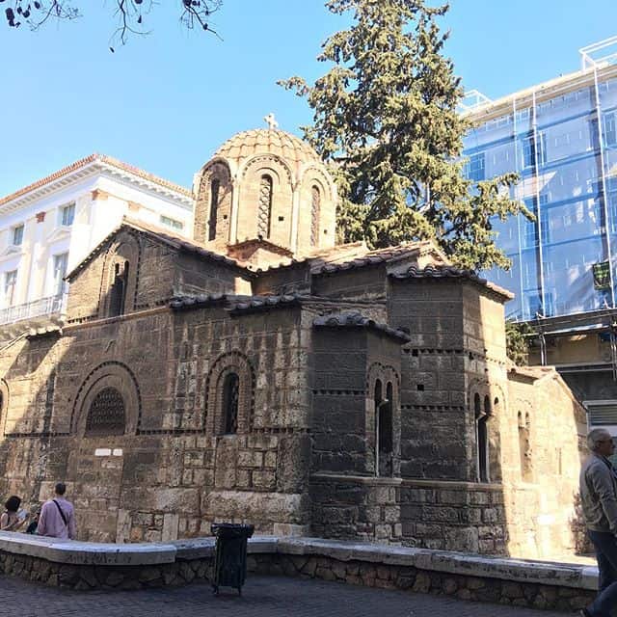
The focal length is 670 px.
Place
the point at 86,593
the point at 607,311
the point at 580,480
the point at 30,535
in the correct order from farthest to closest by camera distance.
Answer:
the point at 607,311, the point at 30,535, the point at 86,593, the point at 580,480

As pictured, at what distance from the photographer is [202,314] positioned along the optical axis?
1091cm

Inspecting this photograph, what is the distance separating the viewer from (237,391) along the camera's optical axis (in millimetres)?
10219

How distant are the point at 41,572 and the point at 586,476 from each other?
479cm

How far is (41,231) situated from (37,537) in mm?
23173

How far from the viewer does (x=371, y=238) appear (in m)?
18.8

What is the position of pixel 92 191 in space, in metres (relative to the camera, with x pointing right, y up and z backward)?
(-8.39, 4.54, -25.97)

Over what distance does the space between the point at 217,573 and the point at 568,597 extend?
3024 mm

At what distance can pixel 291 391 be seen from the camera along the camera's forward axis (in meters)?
9.38

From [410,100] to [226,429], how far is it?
40.9ft

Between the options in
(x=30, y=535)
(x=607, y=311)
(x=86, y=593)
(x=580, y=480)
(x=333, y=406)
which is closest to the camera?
(x=580, y=480)

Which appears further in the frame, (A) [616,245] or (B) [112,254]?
(A) [616,245]

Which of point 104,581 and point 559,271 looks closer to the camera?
point 104,581

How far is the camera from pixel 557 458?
48.7 ft

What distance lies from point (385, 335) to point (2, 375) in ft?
29.1

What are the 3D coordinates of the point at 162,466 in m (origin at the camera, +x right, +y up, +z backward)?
(-2.31, -2.50, -10.61)

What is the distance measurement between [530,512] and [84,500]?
7933 mm

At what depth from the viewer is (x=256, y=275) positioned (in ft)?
43.2

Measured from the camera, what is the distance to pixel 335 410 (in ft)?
30.5

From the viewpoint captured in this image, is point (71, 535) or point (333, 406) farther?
point (333, 406)

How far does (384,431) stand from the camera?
10.2 m

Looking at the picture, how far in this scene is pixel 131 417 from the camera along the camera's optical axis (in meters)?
11.4

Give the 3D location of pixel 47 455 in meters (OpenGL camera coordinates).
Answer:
(-4.97, -2.80, -12.75)
